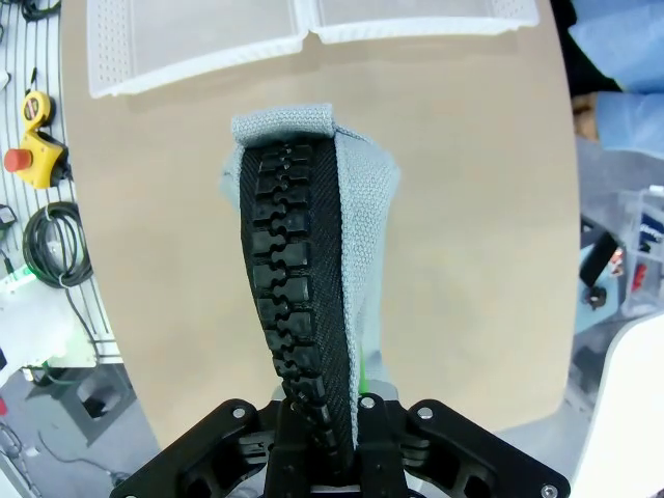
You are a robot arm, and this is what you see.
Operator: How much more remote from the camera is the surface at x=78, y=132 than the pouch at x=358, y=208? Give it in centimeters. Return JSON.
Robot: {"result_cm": 27.0}
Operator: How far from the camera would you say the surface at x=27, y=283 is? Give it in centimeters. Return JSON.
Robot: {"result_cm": 49.0}
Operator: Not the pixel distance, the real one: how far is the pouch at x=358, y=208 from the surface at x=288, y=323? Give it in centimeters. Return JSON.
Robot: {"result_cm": 3.4}
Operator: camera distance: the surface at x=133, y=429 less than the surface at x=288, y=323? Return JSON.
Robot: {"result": false}
